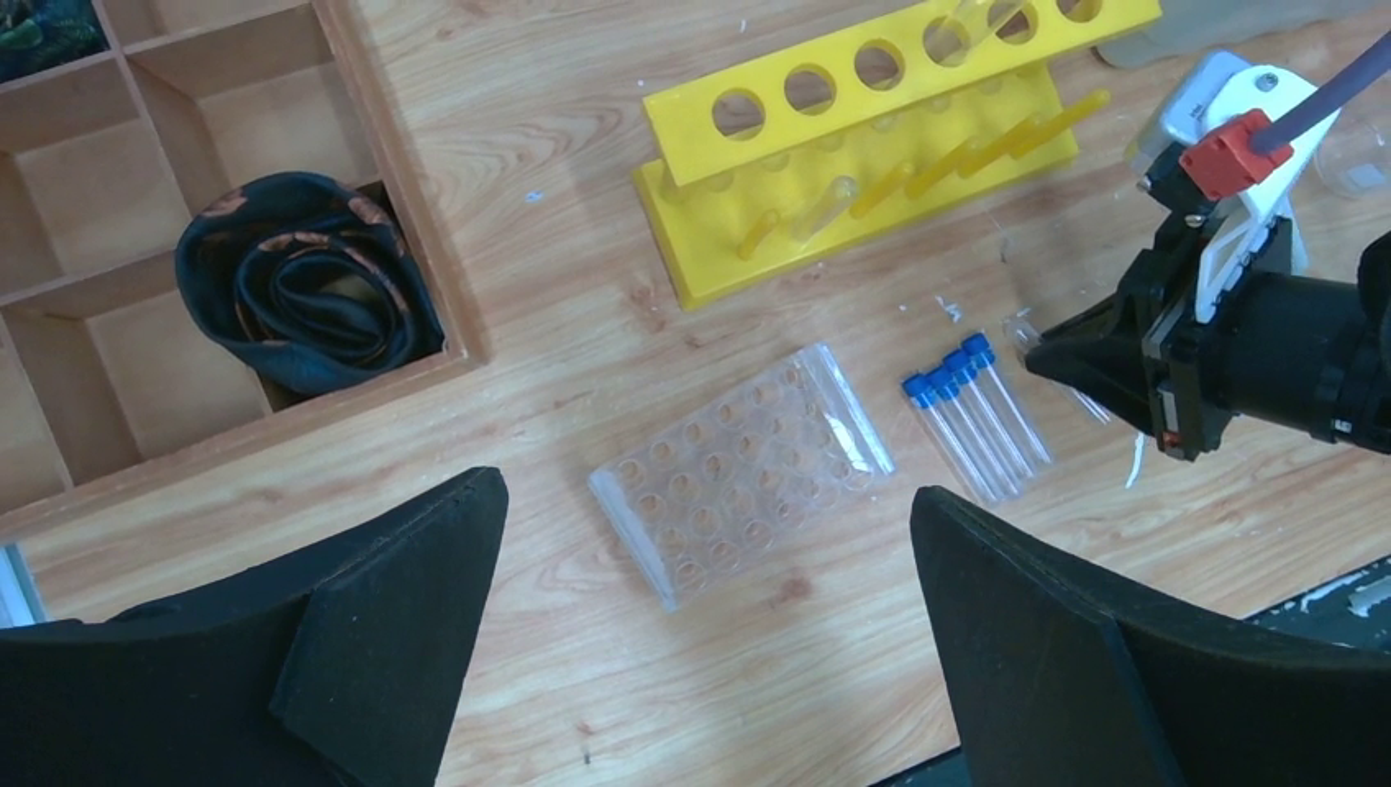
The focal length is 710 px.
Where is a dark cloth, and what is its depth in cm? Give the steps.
Pixel: (302, 286)
Edges: (259, 179), (342, 387)
Apparent size = √((342 - 259)² + (387 - 179)²) = 224 px
Real size ≈ 8.7 cm
Depth = focal length × real size / apparent size = 710 × 8.7 / 224 = 27.6 cm
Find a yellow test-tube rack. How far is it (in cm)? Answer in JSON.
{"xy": [770, 192], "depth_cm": 36.4}
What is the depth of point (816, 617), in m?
0.38
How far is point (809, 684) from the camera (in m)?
0.38
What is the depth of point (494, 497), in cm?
14.5
